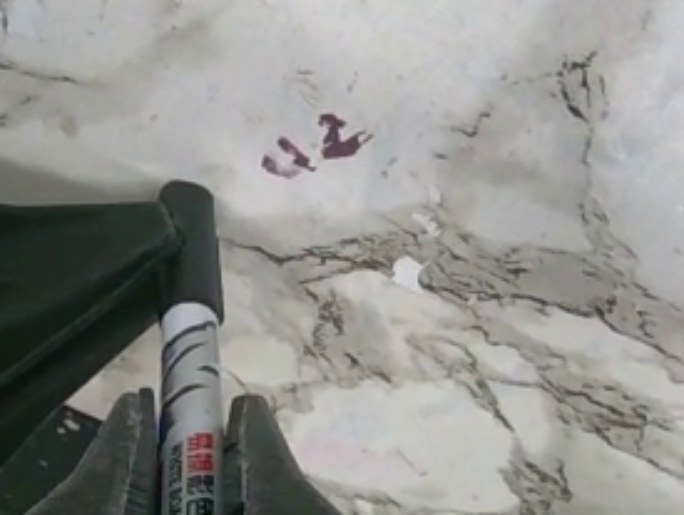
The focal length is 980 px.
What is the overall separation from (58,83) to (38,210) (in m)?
0.03

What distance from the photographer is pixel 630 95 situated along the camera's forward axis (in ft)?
0.61

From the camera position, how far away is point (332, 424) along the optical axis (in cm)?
23.0

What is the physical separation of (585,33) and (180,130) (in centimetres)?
7.8

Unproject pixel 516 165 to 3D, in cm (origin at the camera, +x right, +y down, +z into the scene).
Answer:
(3.3, -1.8, 19.4)

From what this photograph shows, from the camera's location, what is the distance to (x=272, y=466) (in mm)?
113

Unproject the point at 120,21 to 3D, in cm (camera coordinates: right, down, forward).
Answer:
(-4.2, -4.5, 18.3)

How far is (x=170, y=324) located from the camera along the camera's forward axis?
0.16 metres

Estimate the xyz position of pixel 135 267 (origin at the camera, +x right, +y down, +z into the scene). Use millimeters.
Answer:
(-37, 2, 172)

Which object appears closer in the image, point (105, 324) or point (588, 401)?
point (105, 324)

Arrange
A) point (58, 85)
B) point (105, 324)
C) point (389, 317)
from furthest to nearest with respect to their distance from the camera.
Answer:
point (389, 317)
point (58, 85)
point (105, 324)

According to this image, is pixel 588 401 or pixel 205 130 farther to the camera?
pixel 588 401

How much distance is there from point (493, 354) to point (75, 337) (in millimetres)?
96

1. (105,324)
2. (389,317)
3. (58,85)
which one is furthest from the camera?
(389,317)

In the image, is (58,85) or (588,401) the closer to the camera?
(58,85)

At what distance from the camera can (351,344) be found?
0.22 m

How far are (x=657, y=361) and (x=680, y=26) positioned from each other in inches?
2.90

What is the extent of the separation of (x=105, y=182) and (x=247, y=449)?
98 mm

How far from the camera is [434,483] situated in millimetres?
238

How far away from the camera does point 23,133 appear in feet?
0.64

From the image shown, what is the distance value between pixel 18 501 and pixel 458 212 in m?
0.14

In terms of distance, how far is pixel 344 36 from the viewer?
0.18m

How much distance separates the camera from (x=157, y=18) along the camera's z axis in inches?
7.19
